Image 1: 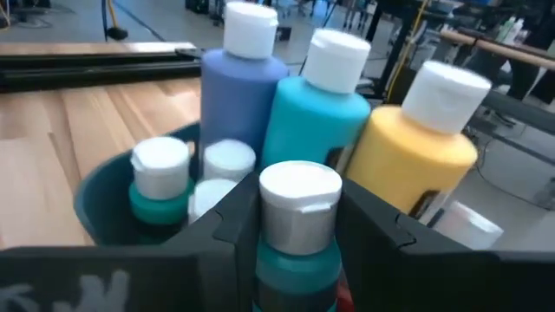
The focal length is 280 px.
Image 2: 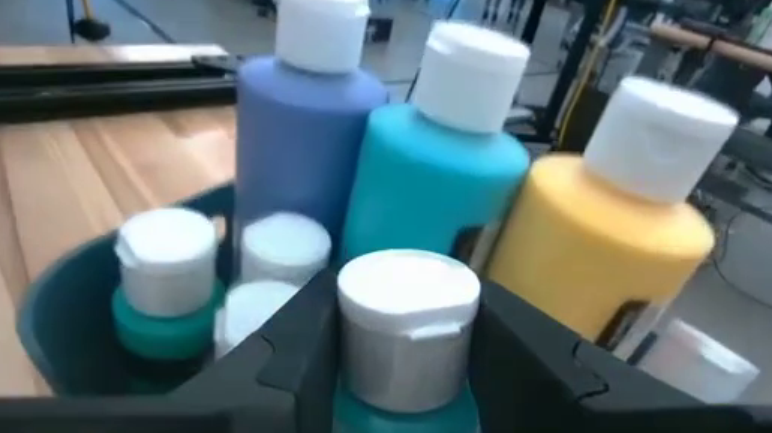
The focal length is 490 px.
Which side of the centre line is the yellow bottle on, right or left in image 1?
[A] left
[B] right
B
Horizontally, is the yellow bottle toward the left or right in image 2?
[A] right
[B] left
A
